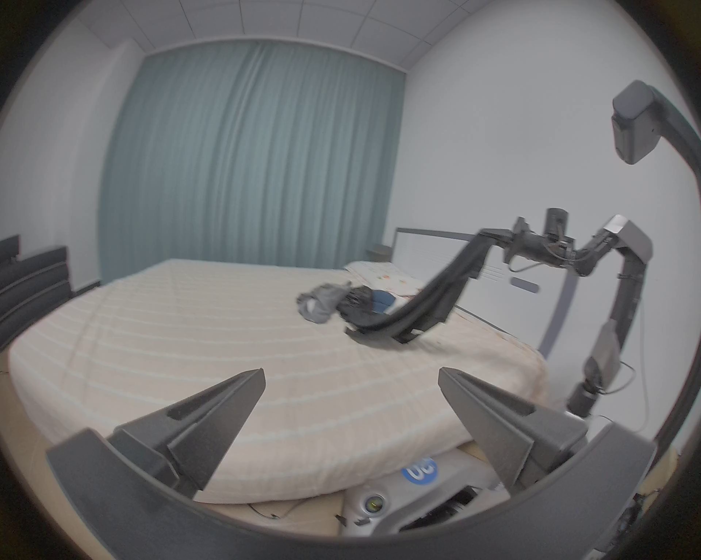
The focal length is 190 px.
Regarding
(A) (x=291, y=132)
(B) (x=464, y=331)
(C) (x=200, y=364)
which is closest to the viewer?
(C) (x=200, y=364)

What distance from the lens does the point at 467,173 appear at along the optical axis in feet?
3.22

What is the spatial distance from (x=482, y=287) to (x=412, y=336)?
1.917 feet

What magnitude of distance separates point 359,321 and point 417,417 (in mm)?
381

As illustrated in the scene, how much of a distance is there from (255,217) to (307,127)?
1016 millimetres

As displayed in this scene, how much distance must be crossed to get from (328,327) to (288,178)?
1543mm

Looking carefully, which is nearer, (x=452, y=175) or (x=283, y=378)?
(x=283, y=378)

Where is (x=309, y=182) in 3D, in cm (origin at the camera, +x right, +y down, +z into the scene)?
(-38.7, -93.2, 167.0)

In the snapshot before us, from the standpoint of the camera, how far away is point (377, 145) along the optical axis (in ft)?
5.73

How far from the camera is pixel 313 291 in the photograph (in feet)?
2.67

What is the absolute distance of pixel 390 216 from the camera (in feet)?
6.35

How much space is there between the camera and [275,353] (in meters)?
0.48

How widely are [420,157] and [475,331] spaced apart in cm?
148.8

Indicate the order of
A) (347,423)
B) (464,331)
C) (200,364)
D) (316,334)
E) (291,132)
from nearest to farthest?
(347,423), (200,364), (316,334), (464,331), (291,132)

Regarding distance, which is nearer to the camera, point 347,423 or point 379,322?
point 347,423

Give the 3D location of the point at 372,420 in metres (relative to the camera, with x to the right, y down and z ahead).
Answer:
(0.047, 0.287, 0.328)

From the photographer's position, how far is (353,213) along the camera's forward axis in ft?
6.26

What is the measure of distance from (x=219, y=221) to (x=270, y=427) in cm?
183.6

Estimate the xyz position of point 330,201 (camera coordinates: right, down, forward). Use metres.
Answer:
(-0.191, -0.771, 1.785)

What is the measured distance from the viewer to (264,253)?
1.74 m

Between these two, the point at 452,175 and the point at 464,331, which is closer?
the point at 464,331

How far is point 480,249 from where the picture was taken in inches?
14.59

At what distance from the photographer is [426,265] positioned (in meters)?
1.32
